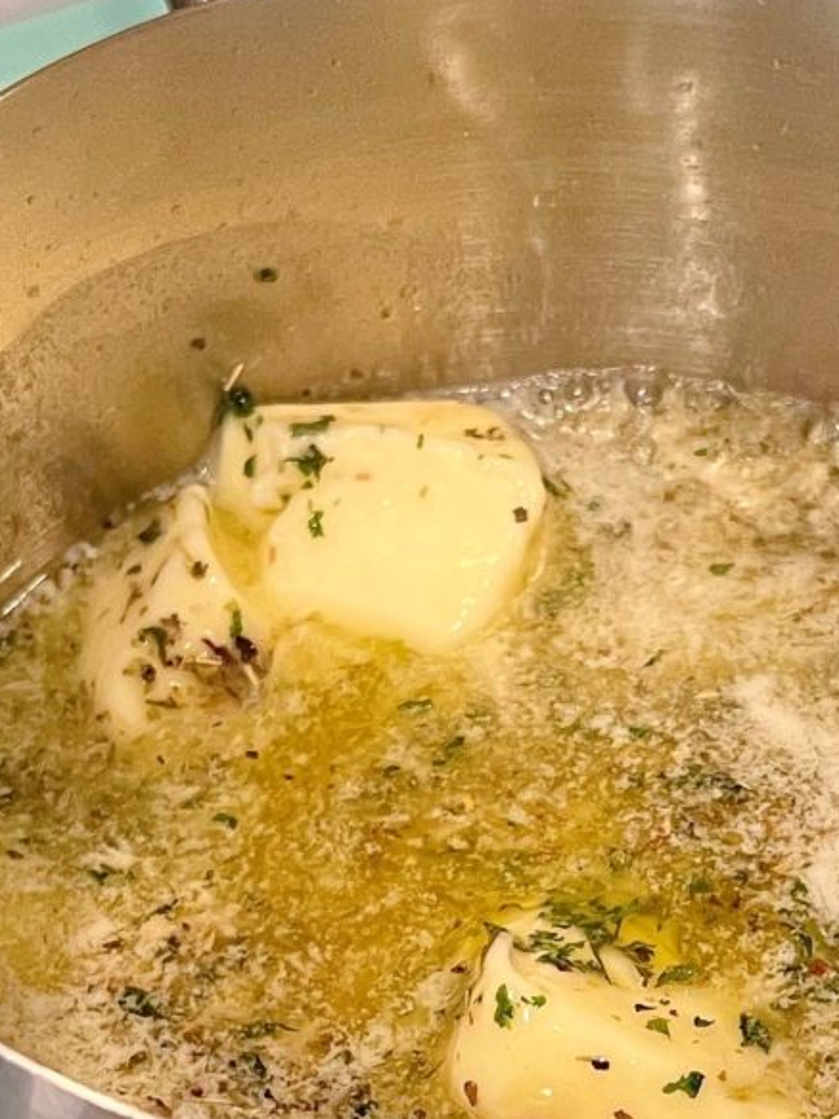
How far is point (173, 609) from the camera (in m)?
0.36
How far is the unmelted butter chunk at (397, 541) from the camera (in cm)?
36.0
